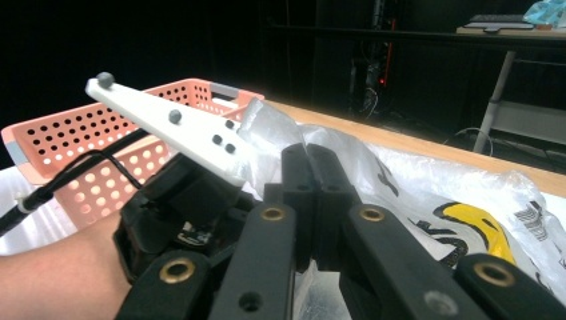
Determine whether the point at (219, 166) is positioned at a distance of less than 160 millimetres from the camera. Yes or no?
Yes
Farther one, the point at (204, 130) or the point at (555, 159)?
point at (555, 159)
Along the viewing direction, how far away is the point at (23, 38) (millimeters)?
740
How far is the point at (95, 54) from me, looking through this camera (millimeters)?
874
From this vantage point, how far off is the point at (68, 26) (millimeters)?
804
